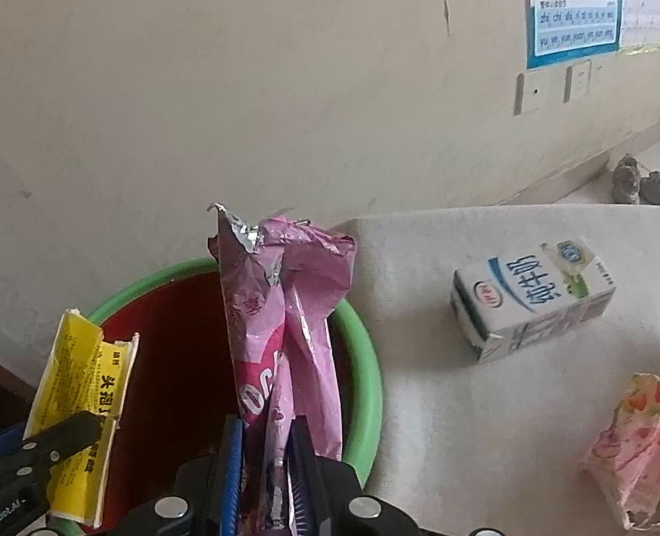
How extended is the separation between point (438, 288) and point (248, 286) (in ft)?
0.686

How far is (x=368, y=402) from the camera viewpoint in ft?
0.706

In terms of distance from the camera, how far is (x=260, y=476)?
10.2cm

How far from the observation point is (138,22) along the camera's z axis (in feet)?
1.100

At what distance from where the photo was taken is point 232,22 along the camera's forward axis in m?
0.386

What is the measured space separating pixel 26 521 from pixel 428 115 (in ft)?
2.196

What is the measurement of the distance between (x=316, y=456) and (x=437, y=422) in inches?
6.43

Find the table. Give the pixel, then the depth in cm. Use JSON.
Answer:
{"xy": [493, 413], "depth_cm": 23.0}

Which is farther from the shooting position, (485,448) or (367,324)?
(367,324)

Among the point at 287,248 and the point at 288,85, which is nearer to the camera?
the point at 287,248

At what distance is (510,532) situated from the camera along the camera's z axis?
0.181 meters

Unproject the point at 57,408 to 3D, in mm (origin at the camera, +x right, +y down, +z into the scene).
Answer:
(-144, 72, 173)

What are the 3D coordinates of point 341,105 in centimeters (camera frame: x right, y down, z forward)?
(2.1, -22.2, 52.7)

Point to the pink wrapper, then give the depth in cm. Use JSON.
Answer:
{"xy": [294, 346], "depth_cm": 12.2}

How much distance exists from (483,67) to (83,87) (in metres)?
0.583

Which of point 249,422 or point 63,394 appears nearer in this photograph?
point 249,422

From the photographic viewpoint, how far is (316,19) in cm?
43.0

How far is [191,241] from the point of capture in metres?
0.554

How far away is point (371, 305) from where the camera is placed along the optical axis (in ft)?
0.964
